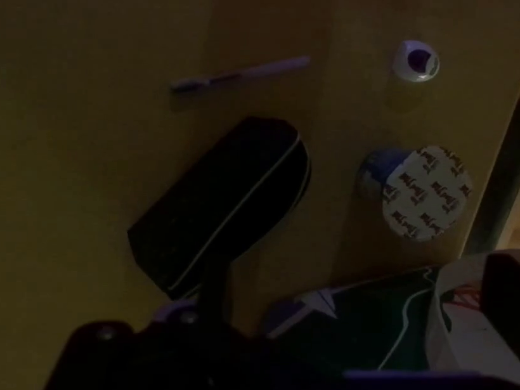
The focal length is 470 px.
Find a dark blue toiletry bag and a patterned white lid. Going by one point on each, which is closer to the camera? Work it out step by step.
Dark blue toiletry bag: pixel (219, 200), depth: about 38.7 cm
Patterned white lid: pixel (427, 193), depth: about 45.9 cm
Comparison: 38.7 < 45.9
Closer: dark blue toiletry bag
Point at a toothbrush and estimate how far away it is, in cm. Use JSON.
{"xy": [241, 75], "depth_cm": 45.8}
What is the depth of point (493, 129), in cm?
55.5
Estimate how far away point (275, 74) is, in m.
0.47
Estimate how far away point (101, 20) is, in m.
0.41
